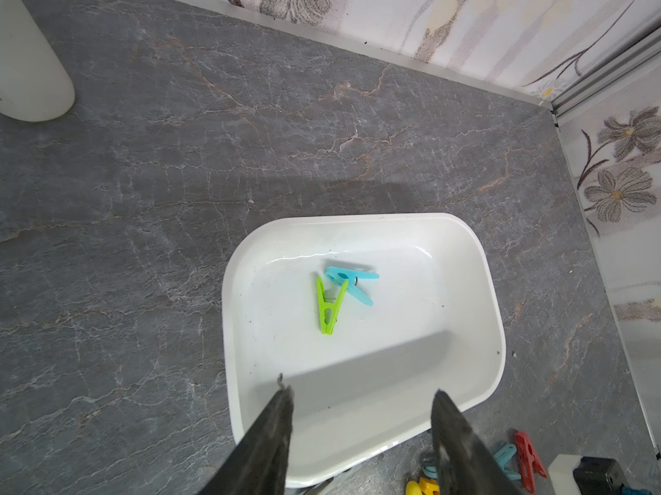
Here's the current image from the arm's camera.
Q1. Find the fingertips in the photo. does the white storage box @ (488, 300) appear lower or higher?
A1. higher

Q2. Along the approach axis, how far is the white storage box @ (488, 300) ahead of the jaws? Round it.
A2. ~16 centimetres

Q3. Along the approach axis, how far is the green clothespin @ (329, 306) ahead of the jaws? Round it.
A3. ~14 centimetres

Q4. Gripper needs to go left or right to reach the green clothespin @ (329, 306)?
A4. left

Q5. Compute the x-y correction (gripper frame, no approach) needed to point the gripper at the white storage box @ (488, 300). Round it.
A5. right by 13 centimetres, down by 8 centimetres

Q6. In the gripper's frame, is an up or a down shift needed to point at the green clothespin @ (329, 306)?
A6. down

